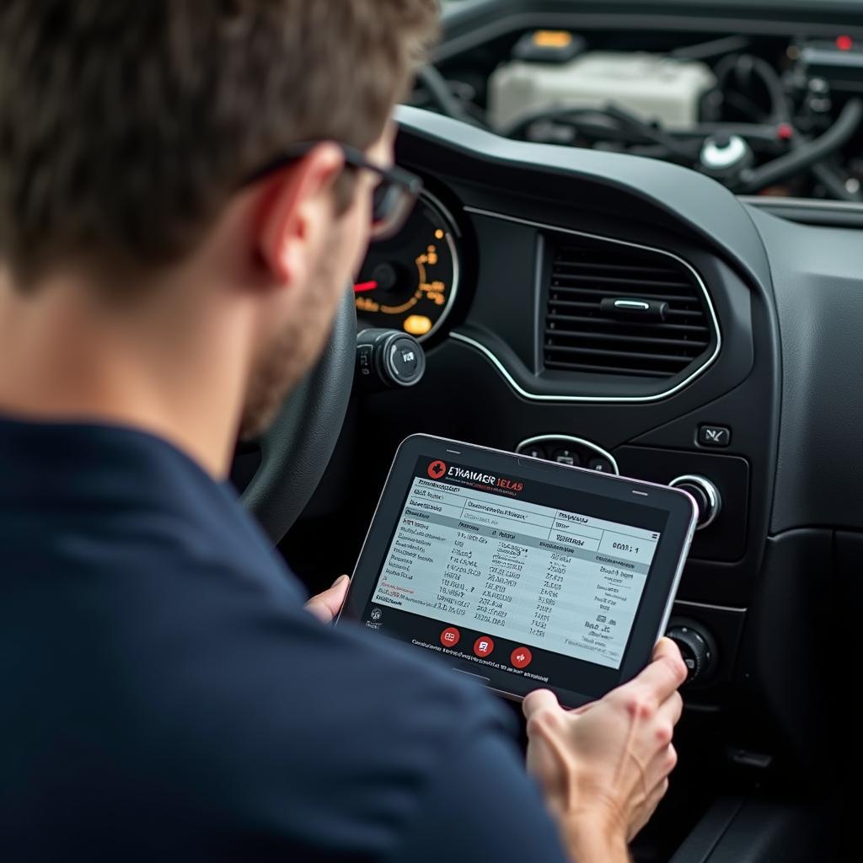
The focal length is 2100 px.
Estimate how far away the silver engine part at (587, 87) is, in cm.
273.6
